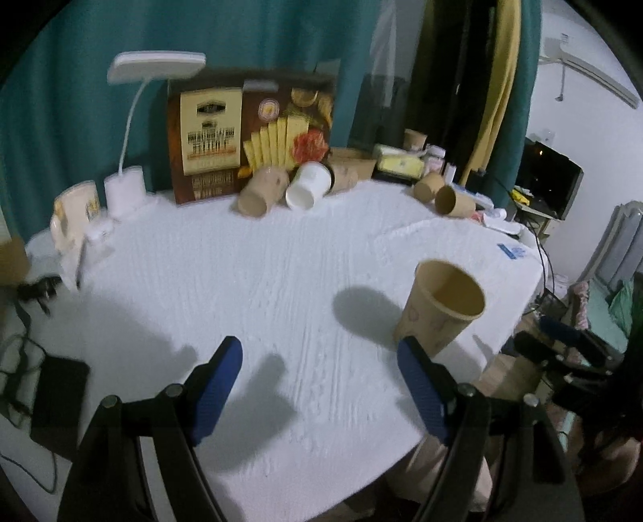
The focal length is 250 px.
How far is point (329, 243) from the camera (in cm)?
36.2
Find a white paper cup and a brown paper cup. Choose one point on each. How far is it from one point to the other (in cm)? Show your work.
White paper cup: at (313, 180), depth ≈ 41.6 cm
Brown paper cup: at (266, 187), depth ≈ 37.4 cm
Difference in the image plane ≈ 7.9 cm
Depth difference = 41.6 - 37.4 = 4.2 cm
Straight-line distance = √(difference in the image plane² + depth difference²) = √(7.9² + 4.2²) = 8.9 cm
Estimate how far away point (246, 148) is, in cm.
40.7
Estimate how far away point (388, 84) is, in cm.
109.8
